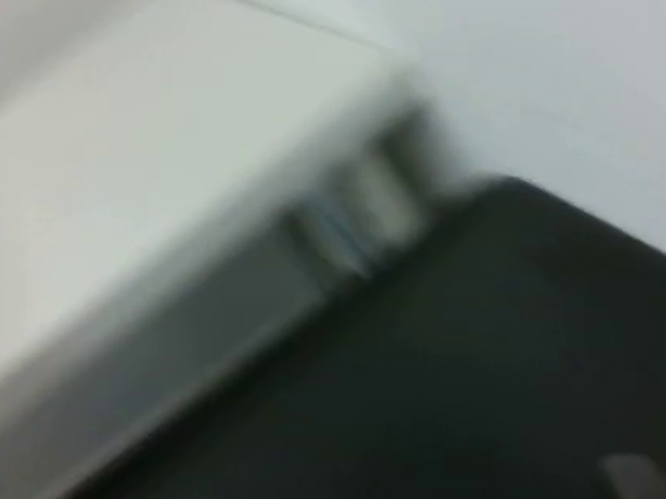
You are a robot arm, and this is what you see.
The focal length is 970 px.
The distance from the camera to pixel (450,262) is 63.7 cm.
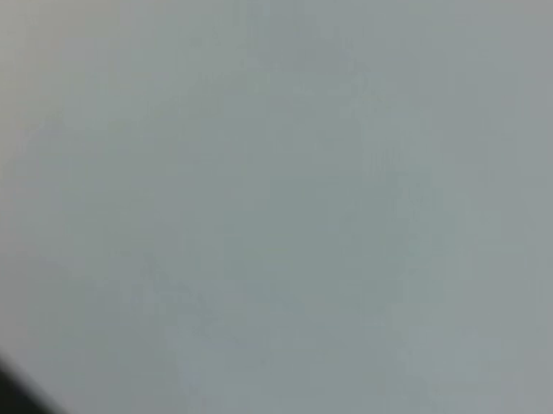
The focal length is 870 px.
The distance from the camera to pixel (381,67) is 68.7 cm.
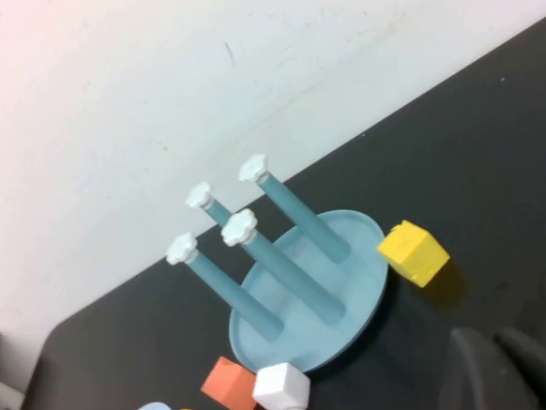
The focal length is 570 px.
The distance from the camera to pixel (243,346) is 45.9 cm.
